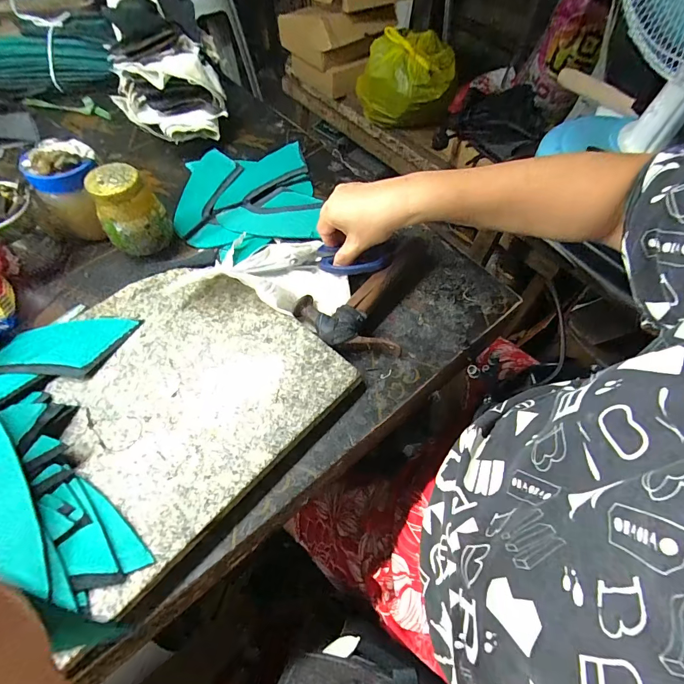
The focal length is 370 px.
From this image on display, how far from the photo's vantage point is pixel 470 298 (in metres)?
0.43

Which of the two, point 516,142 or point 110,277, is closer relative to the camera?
point 110,277

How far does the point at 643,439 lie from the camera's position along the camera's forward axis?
20.5 centimetres

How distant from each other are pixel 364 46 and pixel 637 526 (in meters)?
1.29

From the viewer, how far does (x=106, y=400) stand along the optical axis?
0.35 meters

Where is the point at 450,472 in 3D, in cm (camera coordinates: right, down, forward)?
(11.1, 13.3, 36.1)

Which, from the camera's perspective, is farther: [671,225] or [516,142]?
[516,142]

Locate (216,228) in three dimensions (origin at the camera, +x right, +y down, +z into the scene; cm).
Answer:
(-16.4, -14.9, 49.7)

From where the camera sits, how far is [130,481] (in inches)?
12.49

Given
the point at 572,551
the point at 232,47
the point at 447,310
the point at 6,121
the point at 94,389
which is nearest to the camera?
the point at 572,551

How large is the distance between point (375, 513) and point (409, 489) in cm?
6.3

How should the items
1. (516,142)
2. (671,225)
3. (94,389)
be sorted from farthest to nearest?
1. (516,142)
2. (94,389)
3. (671,225)

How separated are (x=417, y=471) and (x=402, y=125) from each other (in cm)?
98.0

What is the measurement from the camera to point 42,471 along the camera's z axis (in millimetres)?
304

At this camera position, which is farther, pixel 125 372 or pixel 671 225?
pixel 125 372

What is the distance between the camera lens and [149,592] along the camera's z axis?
280 mm

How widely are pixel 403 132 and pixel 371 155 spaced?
16.2 centimetres

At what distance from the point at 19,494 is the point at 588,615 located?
1.270ft

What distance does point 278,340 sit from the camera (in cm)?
38.9

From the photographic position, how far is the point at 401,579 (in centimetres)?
40.5

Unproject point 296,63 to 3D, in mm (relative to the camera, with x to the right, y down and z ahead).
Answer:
(-144, -909, 1243)

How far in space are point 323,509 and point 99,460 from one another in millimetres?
305

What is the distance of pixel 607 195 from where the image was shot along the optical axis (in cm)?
32.1
